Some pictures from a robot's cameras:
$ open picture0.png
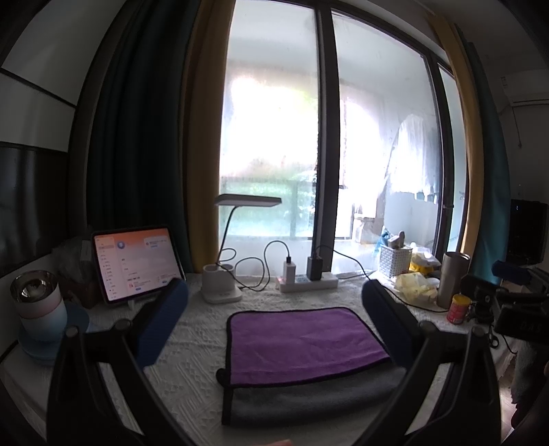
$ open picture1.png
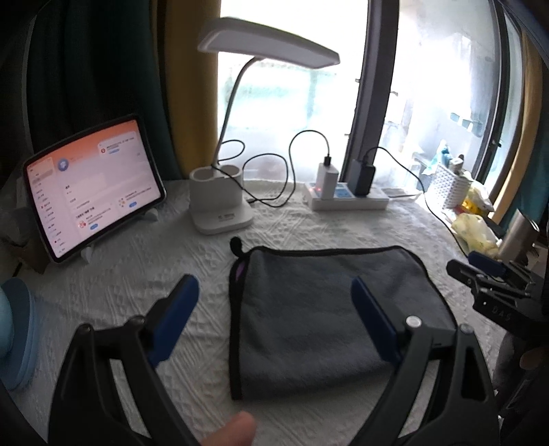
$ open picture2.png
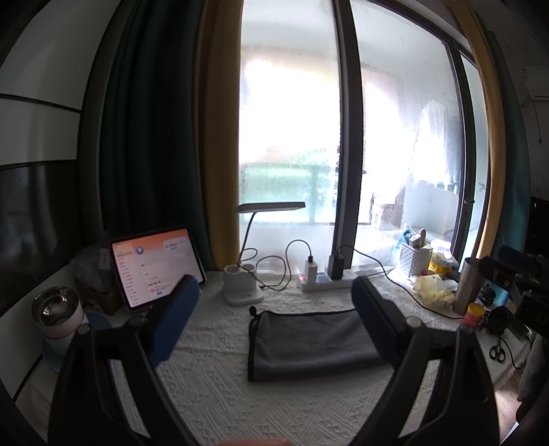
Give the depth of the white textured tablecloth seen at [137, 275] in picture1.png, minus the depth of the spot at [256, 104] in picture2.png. -41.2 cm
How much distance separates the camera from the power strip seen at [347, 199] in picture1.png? ~39.7 cm
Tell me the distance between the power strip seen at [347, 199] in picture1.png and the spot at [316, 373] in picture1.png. ~32.4 cm
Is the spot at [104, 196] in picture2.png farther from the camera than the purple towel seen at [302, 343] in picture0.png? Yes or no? yes
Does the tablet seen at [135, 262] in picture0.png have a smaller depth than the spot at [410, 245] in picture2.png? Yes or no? yes
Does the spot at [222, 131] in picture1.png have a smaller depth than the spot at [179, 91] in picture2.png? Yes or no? yes
